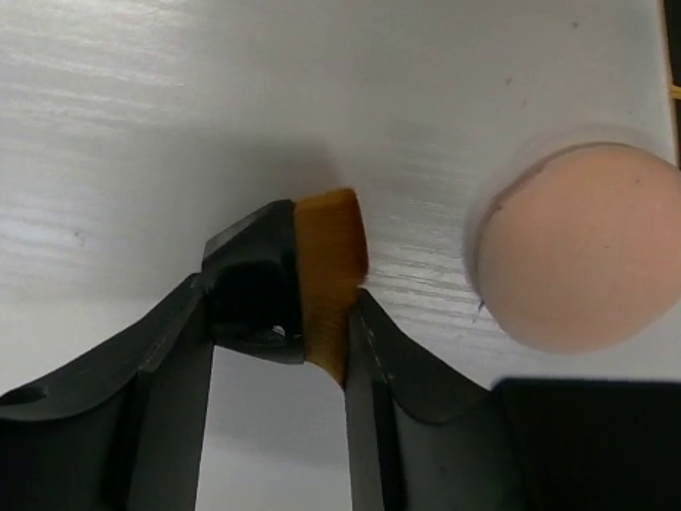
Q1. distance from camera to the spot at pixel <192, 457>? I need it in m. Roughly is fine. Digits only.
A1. 0.13

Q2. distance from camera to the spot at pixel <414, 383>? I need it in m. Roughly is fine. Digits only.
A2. 0.08

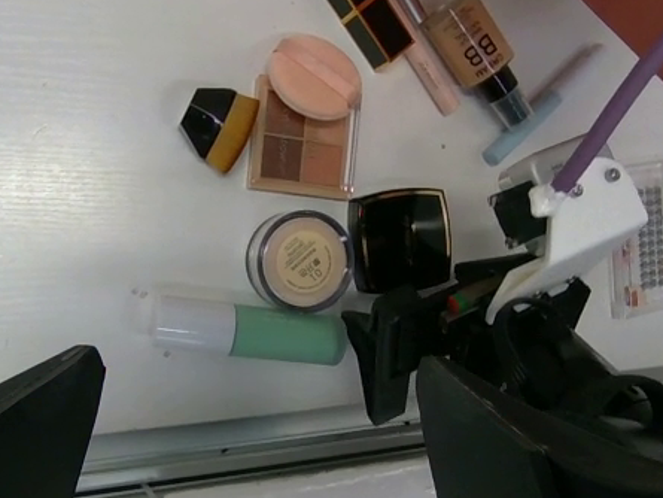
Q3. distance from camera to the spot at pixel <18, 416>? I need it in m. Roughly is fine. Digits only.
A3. 0.10

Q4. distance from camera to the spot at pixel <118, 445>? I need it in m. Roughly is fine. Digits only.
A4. 0.34

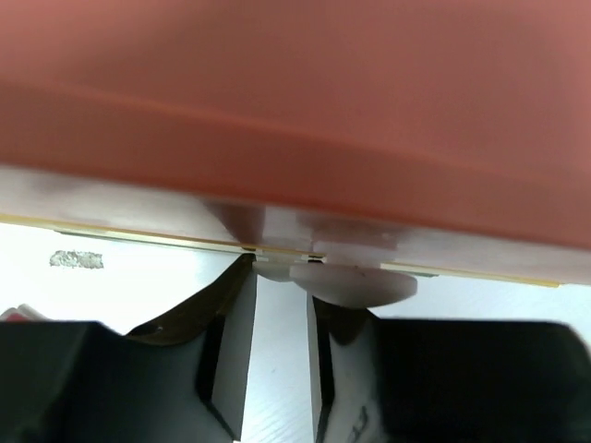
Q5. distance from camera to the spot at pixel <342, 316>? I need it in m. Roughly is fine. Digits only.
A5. 0.09

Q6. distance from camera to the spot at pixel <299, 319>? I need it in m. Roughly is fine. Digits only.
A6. 0.24

